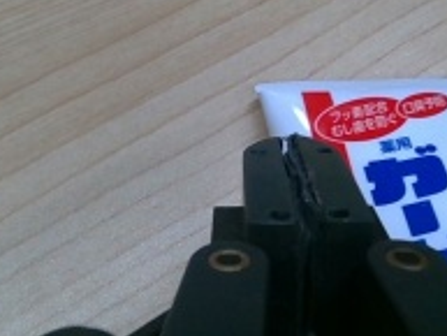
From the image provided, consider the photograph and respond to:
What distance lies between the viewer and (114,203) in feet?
0.43

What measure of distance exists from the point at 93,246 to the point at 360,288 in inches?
2.92

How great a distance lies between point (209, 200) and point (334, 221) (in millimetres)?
60

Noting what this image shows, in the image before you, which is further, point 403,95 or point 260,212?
point 403,95

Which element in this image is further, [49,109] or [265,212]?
[49,109]

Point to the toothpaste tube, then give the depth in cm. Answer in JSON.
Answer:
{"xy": [416, 186], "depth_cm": 11.6}

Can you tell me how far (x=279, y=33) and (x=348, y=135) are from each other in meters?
0.04

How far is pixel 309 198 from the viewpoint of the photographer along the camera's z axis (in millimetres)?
84

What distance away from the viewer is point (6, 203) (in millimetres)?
130

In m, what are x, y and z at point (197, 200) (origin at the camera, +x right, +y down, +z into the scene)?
(-0.007, 0.008, 0.132)

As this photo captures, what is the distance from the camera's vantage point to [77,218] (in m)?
0.13

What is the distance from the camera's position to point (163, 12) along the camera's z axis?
0.495 ft

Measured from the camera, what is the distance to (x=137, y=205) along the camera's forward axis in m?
0.13

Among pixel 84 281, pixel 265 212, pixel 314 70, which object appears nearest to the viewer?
pixel 265 212

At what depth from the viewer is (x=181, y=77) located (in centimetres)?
14.4

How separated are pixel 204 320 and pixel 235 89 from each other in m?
0.09

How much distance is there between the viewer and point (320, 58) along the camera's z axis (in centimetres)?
14.7

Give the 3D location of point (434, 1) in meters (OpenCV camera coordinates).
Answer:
(0.067, -0.053, 0.156)
